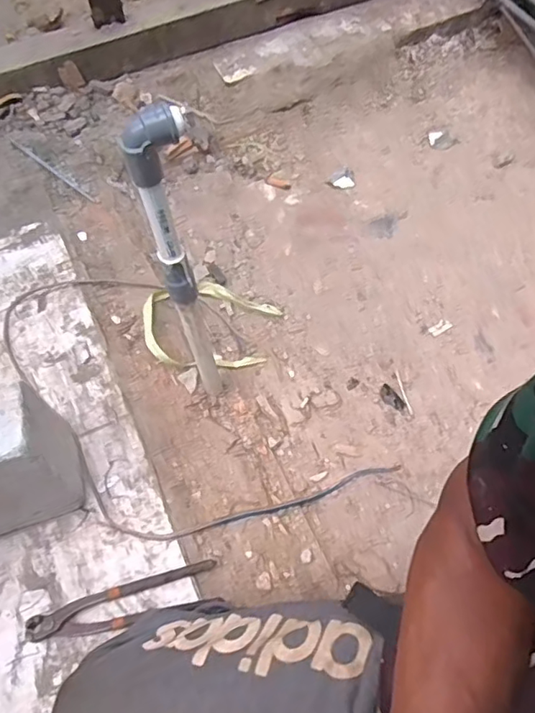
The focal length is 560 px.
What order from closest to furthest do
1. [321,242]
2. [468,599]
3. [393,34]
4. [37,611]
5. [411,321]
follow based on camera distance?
[468,599] < [37,611] < [411,321] < [321,242] < [393,34]

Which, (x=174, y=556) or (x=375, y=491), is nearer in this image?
(x=174, y=556)

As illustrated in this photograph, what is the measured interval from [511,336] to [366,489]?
35.0cm

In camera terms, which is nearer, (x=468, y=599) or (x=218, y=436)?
(x=468, y=599)

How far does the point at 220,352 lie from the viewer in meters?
0.90

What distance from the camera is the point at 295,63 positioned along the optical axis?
3.832 ft

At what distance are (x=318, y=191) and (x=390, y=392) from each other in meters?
0.45

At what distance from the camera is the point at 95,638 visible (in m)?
0.64

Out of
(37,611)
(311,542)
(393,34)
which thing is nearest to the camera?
(37,611)

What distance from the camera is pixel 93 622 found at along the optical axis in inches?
25.52

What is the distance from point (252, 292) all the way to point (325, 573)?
1.559 feet

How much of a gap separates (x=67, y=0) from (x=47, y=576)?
4.231 ft

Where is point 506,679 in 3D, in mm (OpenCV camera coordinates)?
(131, 177, 306)

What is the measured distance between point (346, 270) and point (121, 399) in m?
0.44

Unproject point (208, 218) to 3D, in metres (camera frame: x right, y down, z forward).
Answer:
(-0.113, -0.262, 1.063)

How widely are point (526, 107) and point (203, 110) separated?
25.94 inches

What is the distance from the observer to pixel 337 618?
472mm

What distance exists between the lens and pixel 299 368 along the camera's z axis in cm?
88.9

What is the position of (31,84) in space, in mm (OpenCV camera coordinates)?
(-465, -536, 1101)

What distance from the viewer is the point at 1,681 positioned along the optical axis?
62.3 centimetres

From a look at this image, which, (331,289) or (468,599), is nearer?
(468,599)

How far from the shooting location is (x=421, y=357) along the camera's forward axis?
88.1cm

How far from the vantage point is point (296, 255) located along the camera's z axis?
100.3 cm
